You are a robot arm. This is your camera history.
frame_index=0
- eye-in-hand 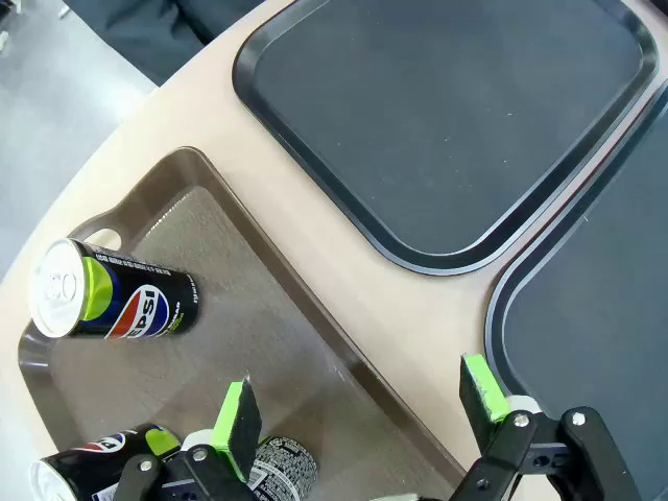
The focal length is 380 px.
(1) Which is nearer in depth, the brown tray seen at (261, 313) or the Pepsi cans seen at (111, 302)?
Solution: The Pepsi cans is closer.
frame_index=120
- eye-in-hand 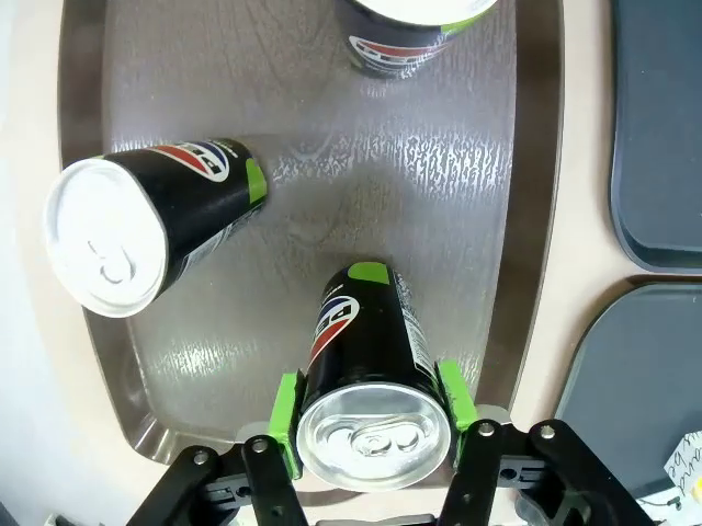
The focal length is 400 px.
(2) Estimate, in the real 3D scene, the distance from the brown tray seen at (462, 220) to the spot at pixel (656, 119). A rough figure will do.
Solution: ~154 mm
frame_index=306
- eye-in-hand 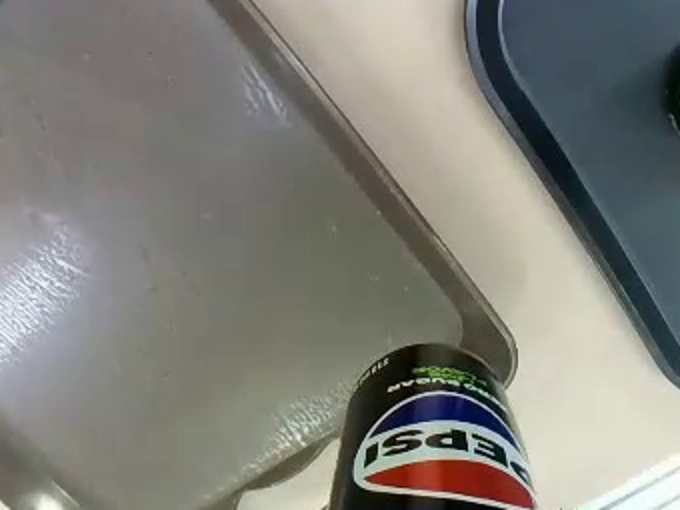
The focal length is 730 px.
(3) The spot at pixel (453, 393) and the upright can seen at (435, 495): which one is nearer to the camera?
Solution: the upright can seen at (435, 495)
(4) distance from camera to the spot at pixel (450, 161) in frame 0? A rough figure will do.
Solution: Looks like 244 mm.
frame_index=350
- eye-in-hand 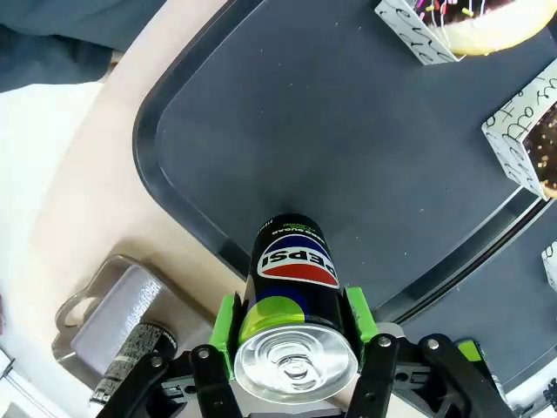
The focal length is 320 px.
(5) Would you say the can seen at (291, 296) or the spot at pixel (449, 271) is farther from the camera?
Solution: The spot at pixel (449, 271), it's more distant.
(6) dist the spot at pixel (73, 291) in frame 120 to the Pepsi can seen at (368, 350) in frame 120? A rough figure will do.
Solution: Around 103 mm, point to point.
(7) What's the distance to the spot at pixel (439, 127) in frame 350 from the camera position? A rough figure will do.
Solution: 196 mm, roughly.
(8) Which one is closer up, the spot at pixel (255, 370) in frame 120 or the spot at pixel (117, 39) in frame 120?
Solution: The spot at pixel (117, 39) in frame 120 is nearer.
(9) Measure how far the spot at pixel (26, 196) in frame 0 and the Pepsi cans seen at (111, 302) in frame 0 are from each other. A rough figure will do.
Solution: They're about 1423 mm apart.
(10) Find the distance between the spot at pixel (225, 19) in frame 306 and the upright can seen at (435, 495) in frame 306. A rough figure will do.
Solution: ~219 mm
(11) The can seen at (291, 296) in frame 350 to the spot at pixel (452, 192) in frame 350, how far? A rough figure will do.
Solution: Around 164 mm.
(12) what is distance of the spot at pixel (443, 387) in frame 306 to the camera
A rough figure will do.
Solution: Depth: 169 mm.
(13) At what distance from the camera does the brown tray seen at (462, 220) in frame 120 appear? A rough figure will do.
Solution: 220 mm from the camera.
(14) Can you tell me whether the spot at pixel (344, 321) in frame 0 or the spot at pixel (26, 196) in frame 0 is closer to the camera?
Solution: The spot at pixel (344, 321) in frame 0, I think.
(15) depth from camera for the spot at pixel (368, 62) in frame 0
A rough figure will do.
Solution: 265 mm.
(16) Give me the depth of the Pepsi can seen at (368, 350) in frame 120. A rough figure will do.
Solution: Its depth is about 128 mm.
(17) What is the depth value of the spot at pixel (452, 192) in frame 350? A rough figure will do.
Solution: 213 mm or so.
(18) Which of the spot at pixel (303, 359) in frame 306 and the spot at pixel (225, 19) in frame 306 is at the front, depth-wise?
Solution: Looks like the spot at pixel (225, 19) in frame 306.
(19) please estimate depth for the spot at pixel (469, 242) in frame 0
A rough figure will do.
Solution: Approximately 234 mm.
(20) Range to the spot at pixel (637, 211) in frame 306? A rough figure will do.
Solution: That's 300 mm.
